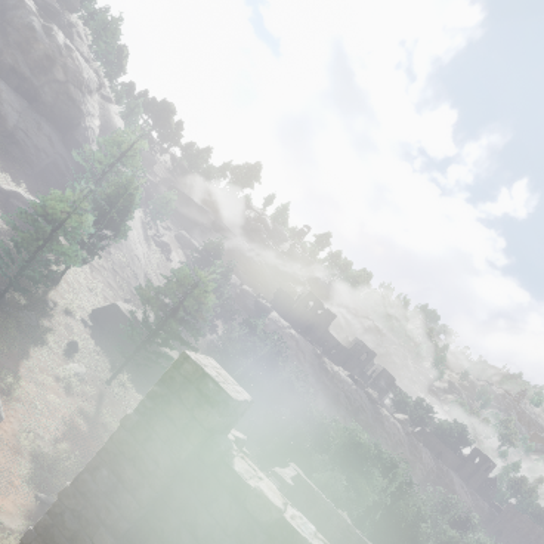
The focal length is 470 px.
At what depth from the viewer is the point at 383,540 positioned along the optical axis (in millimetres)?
46371

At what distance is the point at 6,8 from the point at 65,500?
201 feet

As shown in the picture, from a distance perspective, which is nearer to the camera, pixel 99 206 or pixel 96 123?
pixel 99 206

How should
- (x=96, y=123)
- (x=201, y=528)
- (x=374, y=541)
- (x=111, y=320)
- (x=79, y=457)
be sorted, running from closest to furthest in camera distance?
(x=201, y=528) → (x=79, y=457) → (x=111, y=320) → (x=374, y=541) → (x=96, y=123)

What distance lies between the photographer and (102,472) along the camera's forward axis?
7.79m

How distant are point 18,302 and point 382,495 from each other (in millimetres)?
34584

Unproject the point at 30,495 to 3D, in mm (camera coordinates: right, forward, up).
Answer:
(-11076, 20841, -10323)

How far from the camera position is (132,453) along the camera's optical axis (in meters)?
7.77

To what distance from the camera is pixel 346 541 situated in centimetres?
3241

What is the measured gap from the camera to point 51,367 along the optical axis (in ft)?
99.2

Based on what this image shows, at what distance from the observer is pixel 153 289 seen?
34273 millimetres

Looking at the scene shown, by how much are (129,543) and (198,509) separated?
1.39 m

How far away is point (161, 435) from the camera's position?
774 centimetres

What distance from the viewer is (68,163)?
54586 millimetres

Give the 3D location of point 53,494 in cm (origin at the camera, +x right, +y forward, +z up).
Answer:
(-1047, 2183, -1075)

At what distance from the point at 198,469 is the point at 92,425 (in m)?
24.4

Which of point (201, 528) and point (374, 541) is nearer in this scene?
point (201, 528)

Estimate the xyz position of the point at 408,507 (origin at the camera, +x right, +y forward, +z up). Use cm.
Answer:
(1434, 4675, -2479)

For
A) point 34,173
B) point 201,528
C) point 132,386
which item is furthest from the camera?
point 34,173

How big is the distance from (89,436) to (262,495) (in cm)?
2418

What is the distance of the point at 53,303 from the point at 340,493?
28051 mm

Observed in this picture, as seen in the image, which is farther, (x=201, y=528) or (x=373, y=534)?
(x=373, y=534)

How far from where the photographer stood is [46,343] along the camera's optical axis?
104ft
